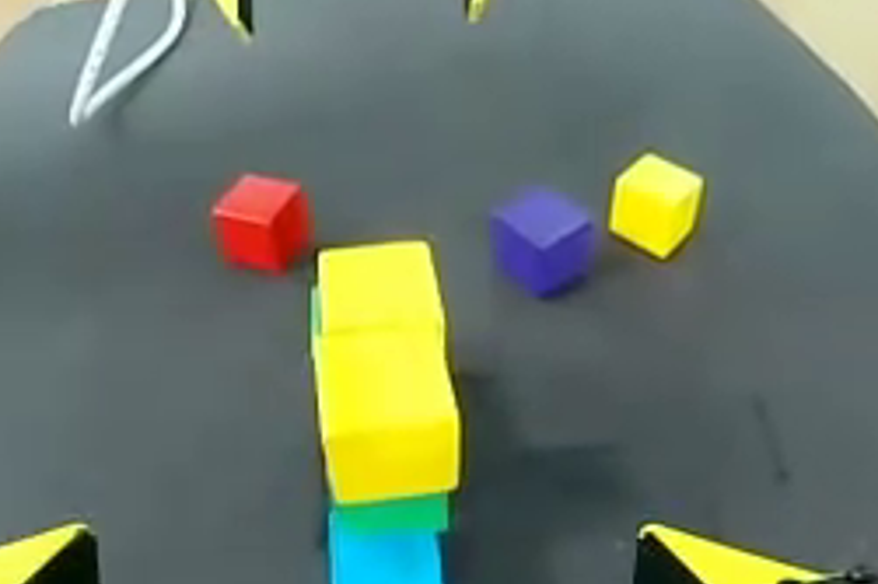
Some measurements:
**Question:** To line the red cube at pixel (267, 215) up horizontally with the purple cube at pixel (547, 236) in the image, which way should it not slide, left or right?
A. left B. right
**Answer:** A

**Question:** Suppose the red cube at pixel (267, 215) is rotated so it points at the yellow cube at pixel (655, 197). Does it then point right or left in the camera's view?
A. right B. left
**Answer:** A

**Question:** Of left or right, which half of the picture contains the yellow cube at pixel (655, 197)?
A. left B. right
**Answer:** B

